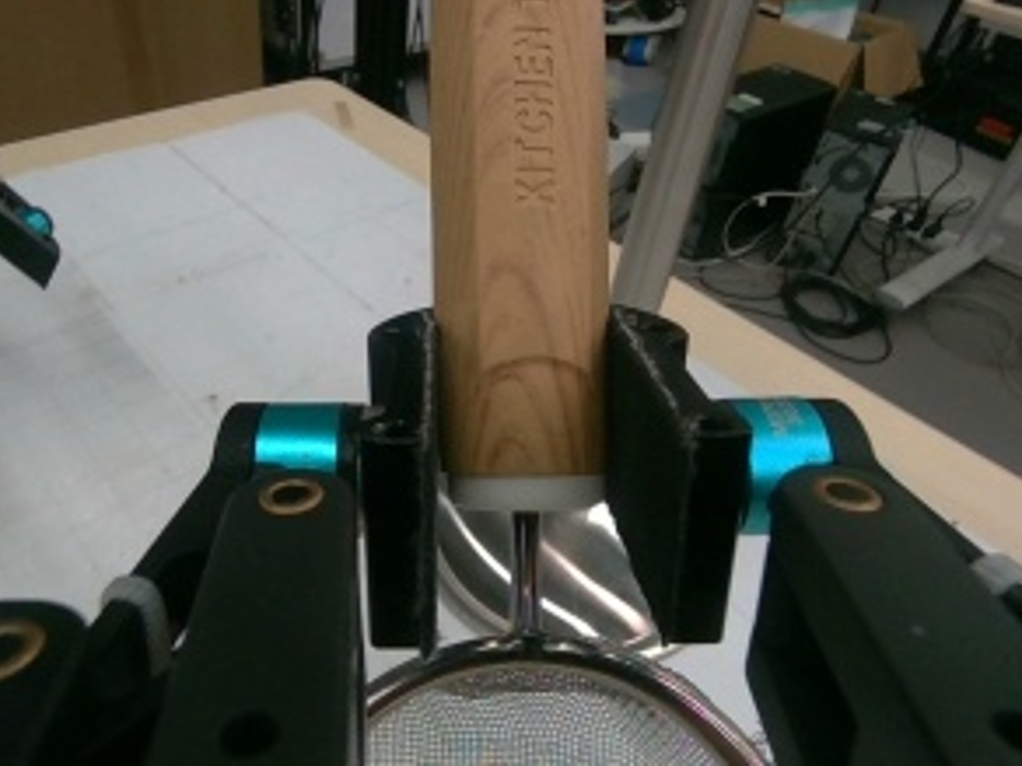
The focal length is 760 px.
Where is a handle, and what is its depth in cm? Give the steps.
Pixel: (519, 36)
Opposite edges: (436, 219), (604, 217)
Apparent span = sqrt((604 - 436)**2 + (219 - 217)**2) = 168 px
Actual span ~ 2.2 cm
Distance = focal length * actual span / apparent span = 760 * 2.2 / 168 = 10.0 cm
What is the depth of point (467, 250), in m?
0.099
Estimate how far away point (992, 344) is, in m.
1.624
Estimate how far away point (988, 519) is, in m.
0.385
